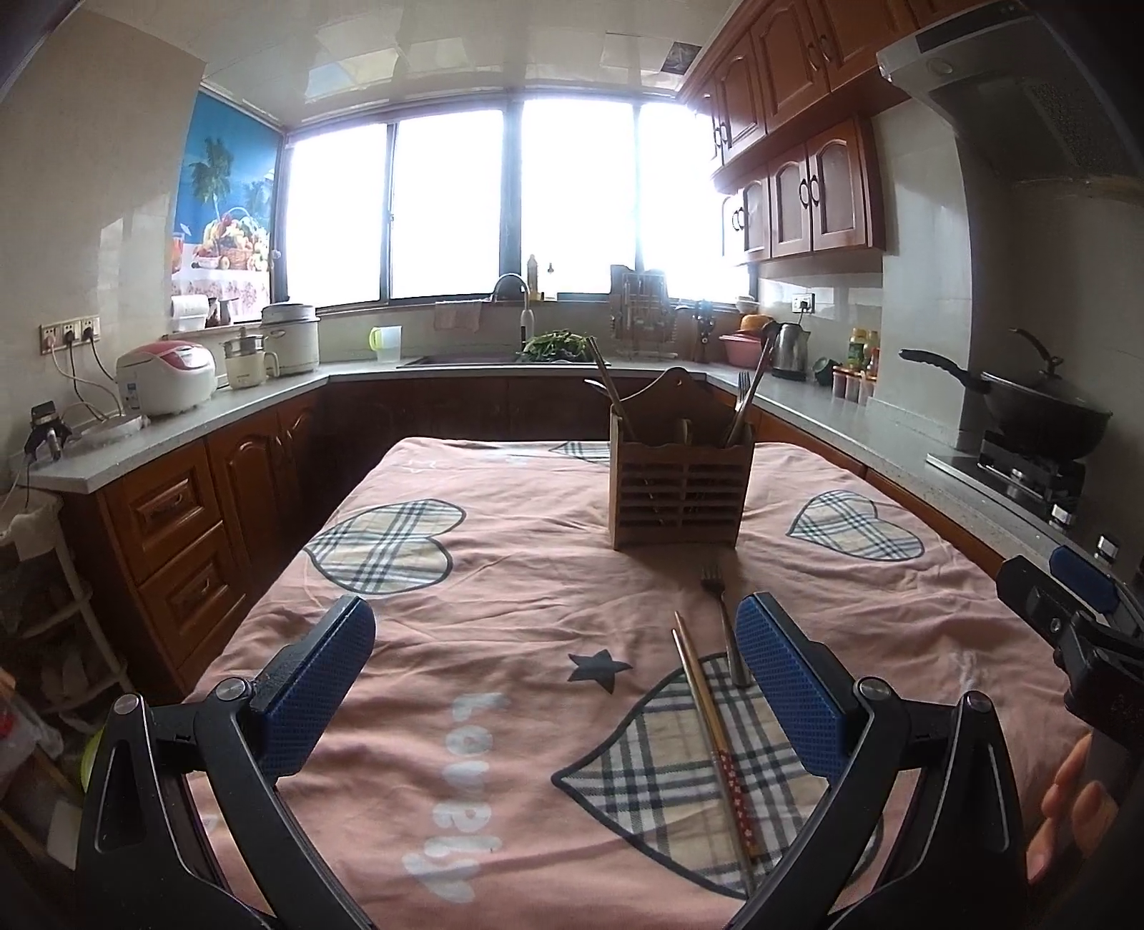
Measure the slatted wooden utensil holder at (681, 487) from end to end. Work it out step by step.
Actual size ≈ 18.9 cm
Edge pixels: (681, 368), (681, 542)
Size in pixels = 542 - 368 = 174 px
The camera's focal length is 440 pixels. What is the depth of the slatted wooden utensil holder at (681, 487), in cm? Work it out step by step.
Distance from the camera = focal length * actual size / size in pixels = 440 * 18.9 / 174 = 47.8 cm
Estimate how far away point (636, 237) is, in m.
2.038
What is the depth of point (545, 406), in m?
1.567
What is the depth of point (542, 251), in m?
2.073
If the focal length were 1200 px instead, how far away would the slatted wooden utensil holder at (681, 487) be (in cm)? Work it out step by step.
Distance from the camera = focal length * actual size / size in pixels = 1200 * 18.9 / 174 = 130.3 cm
